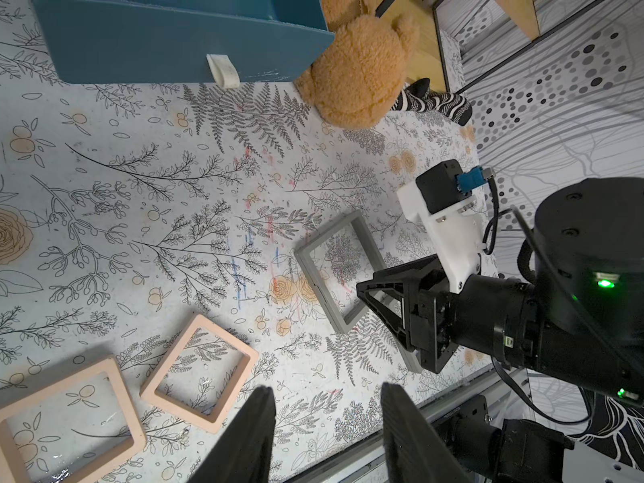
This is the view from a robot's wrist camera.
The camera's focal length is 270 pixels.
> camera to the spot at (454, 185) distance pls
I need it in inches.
The depth is 8.3 inches.
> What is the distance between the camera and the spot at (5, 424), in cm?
Somewhere near 17.6 centimeters.
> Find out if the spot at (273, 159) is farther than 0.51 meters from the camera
No
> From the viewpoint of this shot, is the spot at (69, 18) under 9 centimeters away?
No
